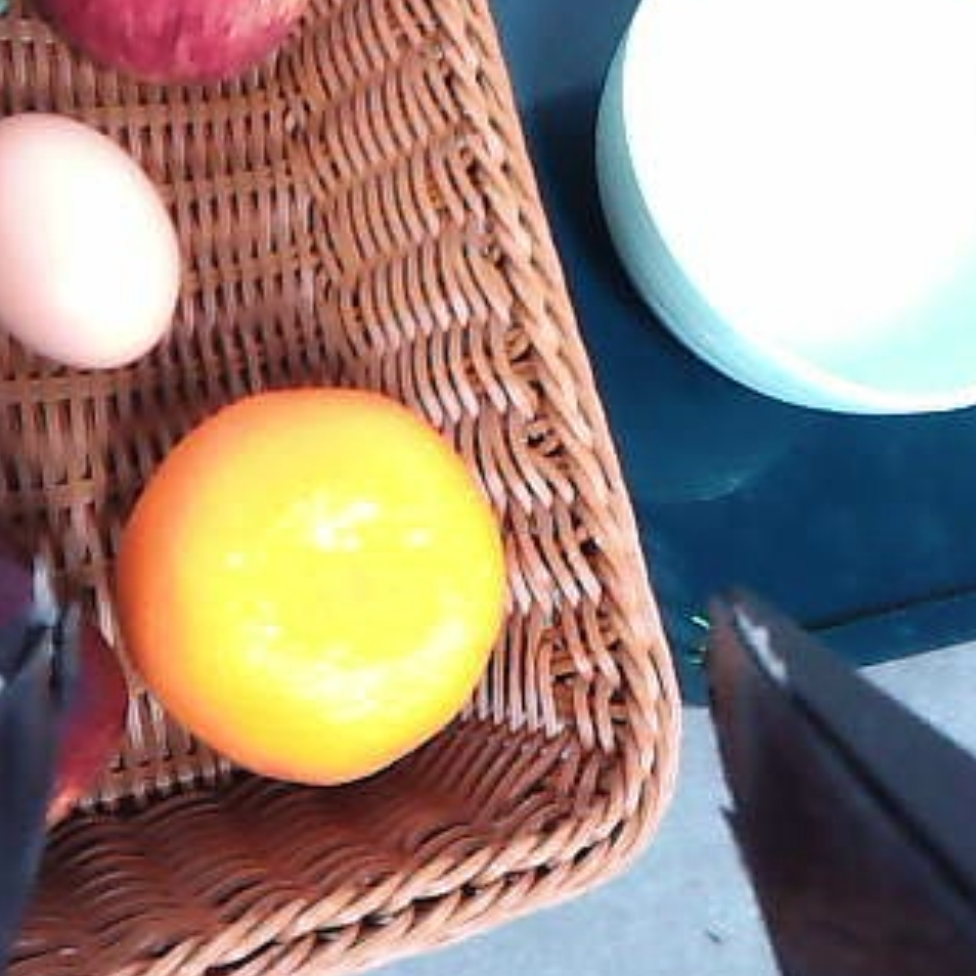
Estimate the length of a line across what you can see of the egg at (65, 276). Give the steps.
Physical size ≈ 5.3 cm
Edges: (65, 118), (65, 363)
Apparent size = 363 − 118 = 245 px
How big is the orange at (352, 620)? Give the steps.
Physical size ≈ 7.5 cm
Edges: (177, 445), (450, 719)
Apparent size = √((450 − 177)² + (719 − 445)²) = 387 px
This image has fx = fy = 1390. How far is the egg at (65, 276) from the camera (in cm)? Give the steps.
Depth = focal length × physical size ÷ apparent size = 1390 × 5.3 ÷ 245 = 30.1 cm
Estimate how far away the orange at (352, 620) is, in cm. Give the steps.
Depth = focal length × physical size ÷ apparent size = 1390 × 7.5 ÷ 387 = 26.9 cm
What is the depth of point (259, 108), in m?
0.356
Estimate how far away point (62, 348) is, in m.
0.287
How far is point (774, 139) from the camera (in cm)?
41.4
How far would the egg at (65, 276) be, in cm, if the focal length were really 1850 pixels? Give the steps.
Depth = focal length × physical size ÷ apparent size = 1850 × 5.3 ÷ 245 = 40.0 cm
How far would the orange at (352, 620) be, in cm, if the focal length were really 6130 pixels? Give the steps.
Depth = focal length × physical size ÷ apparent size = 6130 × 7.5 ÷ 387 = 118.8 cm
